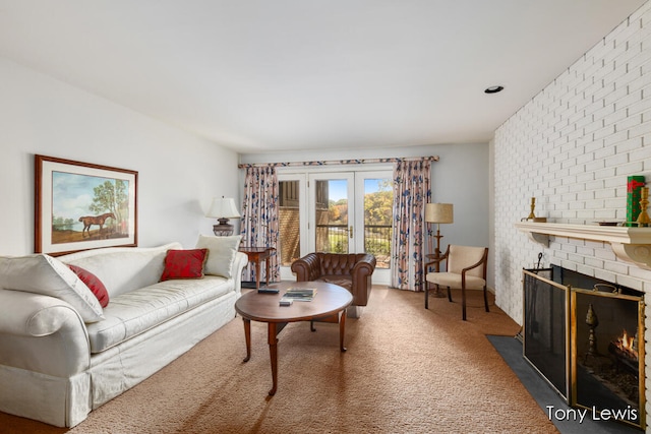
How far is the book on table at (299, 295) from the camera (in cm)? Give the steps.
Edges: (283, 294), (315, 294)
Physical size ≈ 29.2 cm
Size in pixels = 315 − 283 = 32 px
Focal length ≈ 310 px
Depth = focal length × physical size / size in pixels = 310 × 29.2 / 32 = 282.9 cm
